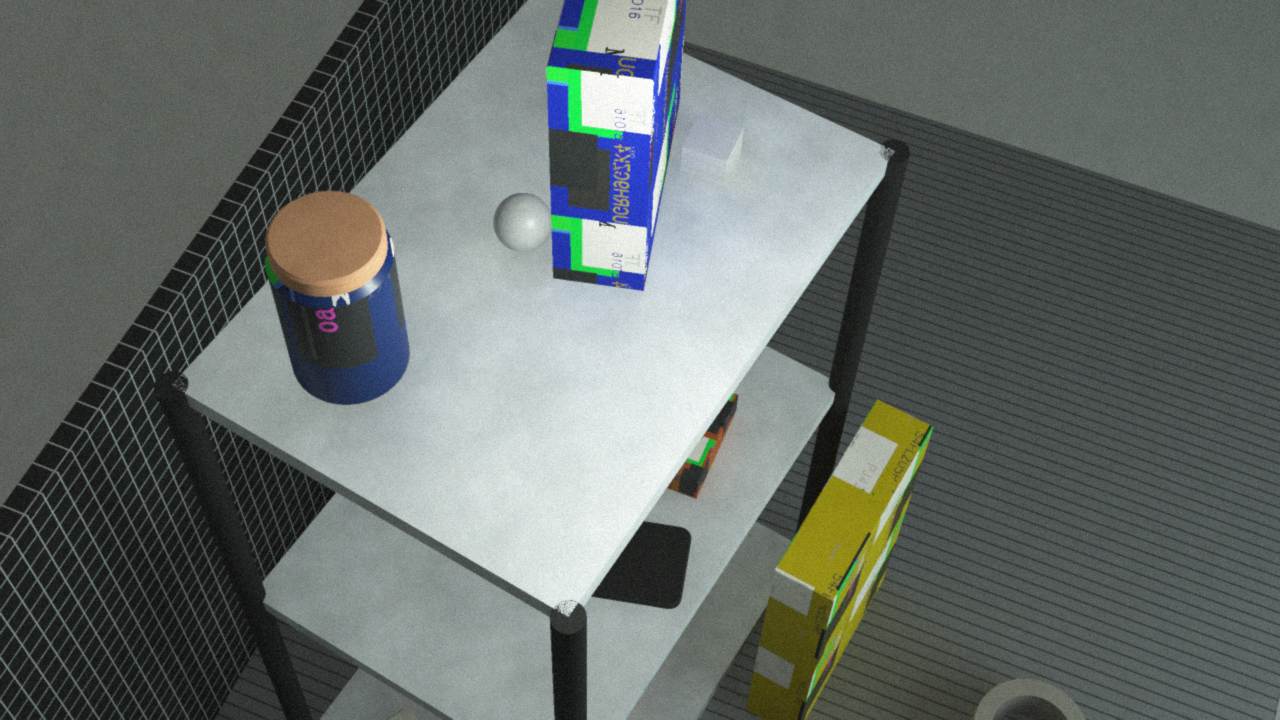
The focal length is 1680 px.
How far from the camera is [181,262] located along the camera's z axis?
1.268 meters

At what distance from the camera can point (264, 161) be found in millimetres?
1324

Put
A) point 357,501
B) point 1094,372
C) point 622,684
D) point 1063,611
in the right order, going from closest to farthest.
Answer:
1. point 357,501
2. point 622,684
3. point 1063,611
4. point 1094,372

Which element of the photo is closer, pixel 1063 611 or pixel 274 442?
pixel 274 442

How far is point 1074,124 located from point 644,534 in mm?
2180

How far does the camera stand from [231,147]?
3.191 metres

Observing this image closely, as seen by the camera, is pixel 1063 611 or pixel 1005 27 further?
pixel 1005 27

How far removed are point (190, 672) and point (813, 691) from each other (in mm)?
569

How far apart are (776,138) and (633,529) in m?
0.327

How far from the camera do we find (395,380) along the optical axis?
3.499ft

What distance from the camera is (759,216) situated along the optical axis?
1161 millimetres

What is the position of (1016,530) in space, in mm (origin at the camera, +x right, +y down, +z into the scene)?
(391, 177, 1743)

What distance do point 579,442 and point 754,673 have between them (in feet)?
1.866

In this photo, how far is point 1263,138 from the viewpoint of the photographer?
326.9 cm

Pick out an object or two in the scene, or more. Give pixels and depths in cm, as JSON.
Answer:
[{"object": "ball", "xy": [522, 222], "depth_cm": 110.7}]

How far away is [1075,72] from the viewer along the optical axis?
3.353 m

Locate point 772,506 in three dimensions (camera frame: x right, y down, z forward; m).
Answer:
(0.138, 0.153, 1.752)

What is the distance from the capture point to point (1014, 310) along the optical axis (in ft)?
6.229
